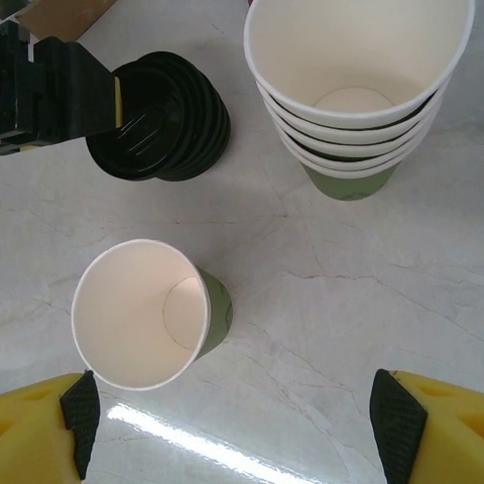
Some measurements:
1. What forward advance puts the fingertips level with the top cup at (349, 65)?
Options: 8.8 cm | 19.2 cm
19.2 cm
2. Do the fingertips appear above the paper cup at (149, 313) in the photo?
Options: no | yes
no
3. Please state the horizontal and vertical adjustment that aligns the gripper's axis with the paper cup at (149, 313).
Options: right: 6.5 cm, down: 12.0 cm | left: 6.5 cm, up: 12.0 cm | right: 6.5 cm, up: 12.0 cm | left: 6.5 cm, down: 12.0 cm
left: 6.5 cm, down: 12.0 cm
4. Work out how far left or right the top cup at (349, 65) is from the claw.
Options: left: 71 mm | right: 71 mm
right: 71 mm
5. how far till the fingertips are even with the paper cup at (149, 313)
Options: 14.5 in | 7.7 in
7.7 in
